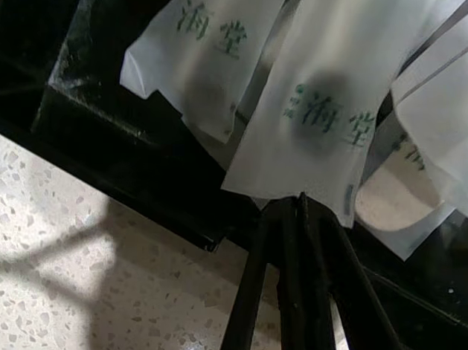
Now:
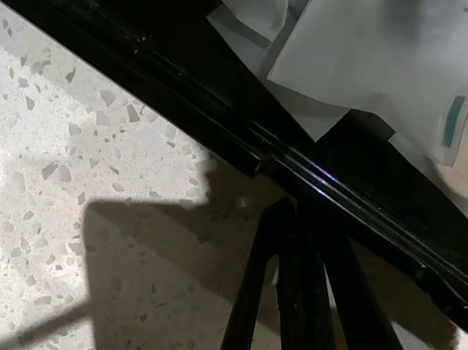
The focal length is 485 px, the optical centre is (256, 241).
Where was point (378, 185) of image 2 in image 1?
hidden
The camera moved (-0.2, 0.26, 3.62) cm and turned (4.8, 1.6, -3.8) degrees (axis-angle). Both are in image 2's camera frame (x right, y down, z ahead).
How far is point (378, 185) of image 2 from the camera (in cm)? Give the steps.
Match in image 1: hidden, so can't triangulate
Depth by eye ~ 13.2 cm
